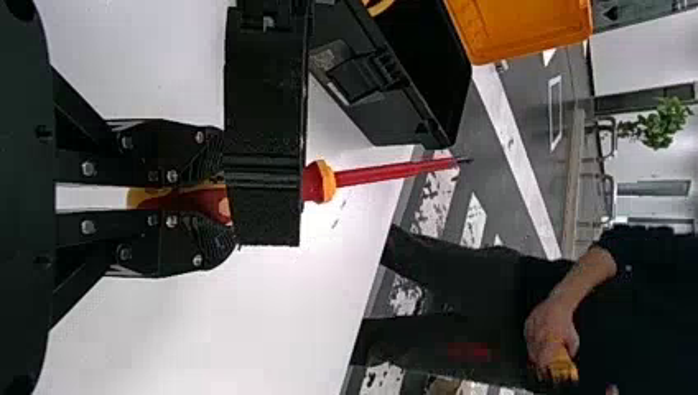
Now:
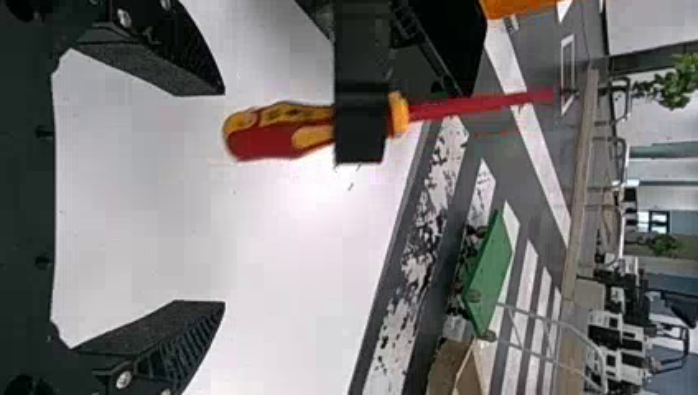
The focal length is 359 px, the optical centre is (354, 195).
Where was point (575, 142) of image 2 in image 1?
[564, 177]
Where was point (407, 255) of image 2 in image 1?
[396, 289]
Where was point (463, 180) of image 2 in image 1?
[454, 213]
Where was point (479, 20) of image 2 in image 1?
[464, 64]
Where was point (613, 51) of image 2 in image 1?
[598, 92]
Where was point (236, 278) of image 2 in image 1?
[210, 318]
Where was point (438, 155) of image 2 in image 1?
[429, 188]
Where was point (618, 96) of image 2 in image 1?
[604, 135]
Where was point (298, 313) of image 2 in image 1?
[275, 355]
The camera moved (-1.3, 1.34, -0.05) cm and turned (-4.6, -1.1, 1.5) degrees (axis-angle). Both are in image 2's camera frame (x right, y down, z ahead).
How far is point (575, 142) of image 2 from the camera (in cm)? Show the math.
In image 1: (564, 177)
Lens distortion: small
With the camera's turn undone = (564, 177) rotated by (4.6, 1.1, -1.5) degrees = (574, 142)
Parallax in x = 574 − 575 = -1 px, too small to triangulate
Estimated depth ≈ 625.7 cm
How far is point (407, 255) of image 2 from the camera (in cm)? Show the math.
In image 1: (396, 289)
Lens distortion: small
With the camera's turn undone = (396, 289) rotated by (4.6, 1.1, -1.5) degrees = (404, 258)
Parallax in x = 404 − 407 = -3 px, too small to triangulate
Estimated depth ≈ 210.3 cm
